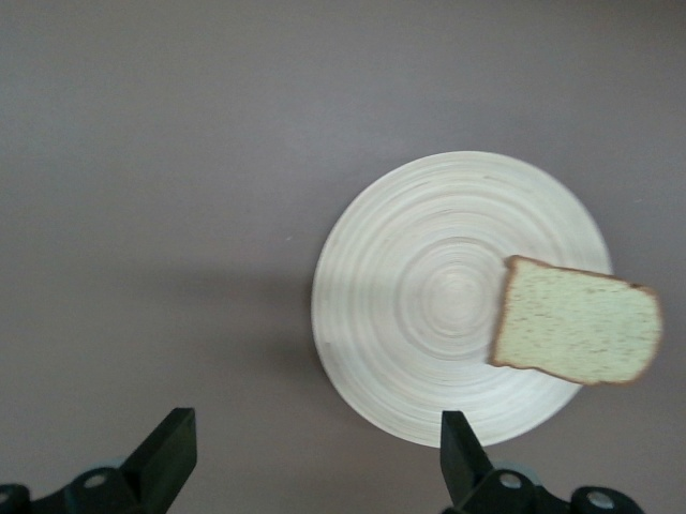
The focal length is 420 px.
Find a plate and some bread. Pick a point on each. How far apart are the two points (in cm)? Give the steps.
Plate: at (411, 273), depth ≈ 42.9 cm
Bread: at (584, 327), depth ≈ 39.8 cm
Offset in the image plane ≈ 17.1 cm
Depth offset = 42.9 - 39.8 = 3.1 cm
Total distance = √(offset in the image plane² + depth offset²) = √(17.1² + 3.1²) = 17.4 cm
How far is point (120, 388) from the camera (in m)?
0.443
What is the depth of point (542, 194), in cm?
39.9
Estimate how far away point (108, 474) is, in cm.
10.6
